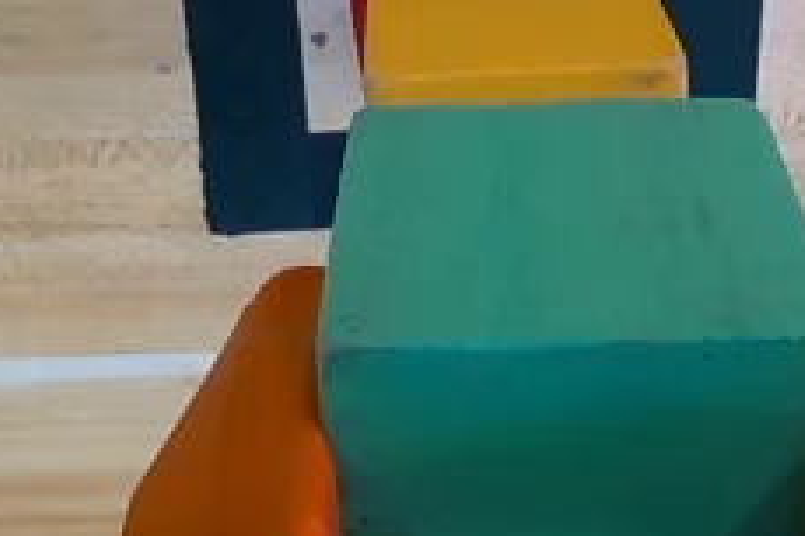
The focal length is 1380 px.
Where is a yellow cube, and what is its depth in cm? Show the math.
Location: (460, 33)
Opposite edges: (367, 40), (675, 30)
Span in the image = √((675 − 367)² + (40 − 30)²) = 308 px
Real span ≈ 3.8 cm
Distance = focal length × real span ÷ span in the image = 1380 × 3.8 ÷ 308 = 17.0 cm
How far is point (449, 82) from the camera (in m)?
0.160
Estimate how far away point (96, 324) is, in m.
0.271
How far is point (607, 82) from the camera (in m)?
0.162
